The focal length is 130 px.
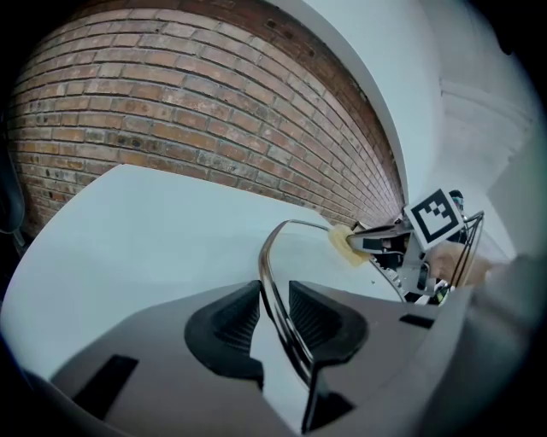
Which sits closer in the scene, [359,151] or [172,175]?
[172,175]

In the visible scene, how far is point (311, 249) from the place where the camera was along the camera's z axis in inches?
12.95

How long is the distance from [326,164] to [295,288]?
0.718 meters

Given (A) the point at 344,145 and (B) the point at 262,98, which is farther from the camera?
(A) the point at 344,145

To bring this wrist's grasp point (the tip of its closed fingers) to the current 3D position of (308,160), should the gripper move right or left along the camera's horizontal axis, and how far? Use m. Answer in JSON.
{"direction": "right", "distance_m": 0.173}

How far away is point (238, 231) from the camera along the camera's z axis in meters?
0.255

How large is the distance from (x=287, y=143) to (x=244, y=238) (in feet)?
1.525

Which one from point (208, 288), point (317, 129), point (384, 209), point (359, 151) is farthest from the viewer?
point (384, 209)

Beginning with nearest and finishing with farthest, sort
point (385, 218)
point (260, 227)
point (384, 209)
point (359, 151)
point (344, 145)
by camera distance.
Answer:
point (260, 227)
point (344, 145)
point (359, 151)
point (384, 209)
point (385, 218)

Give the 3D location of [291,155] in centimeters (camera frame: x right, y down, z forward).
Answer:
(8.3, -28.7, 55.2)

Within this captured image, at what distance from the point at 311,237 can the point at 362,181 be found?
858 millimetres

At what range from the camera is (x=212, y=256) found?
0.179 meters

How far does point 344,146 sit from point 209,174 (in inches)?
28.04

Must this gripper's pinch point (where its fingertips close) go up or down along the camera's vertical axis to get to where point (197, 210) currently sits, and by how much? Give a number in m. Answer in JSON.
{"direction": "up", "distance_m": 0.071}

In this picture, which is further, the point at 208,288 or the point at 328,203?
the point at 328,203

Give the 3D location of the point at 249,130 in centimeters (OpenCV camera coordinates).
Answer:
(-8.5, -33.3, 42.6)

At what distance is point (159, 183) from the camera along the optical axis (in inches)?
9.92

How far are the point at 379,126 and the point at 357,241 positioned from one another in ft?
3.163

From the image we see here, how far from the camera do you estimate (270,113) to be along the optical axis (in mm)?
412

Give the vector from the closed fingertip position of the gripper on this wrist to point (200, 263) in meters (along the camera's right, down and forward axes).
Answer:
(-0.108, 0.008, 0.050)

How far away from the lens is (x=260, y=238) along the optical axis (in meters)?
0.271

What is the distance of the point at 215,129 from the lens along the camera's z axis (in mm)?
381

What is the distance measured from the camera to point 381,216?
5.120 ft

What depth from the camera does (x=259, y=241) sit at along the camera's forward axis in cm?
26.1

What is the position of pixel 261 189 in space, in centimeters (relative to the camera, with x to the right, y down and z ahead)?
(-5.4, -13.9, 59.6)

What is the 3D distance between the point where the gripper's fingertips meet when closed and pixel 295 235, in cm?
24.7

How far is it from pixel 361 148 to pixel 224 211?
90.7cm
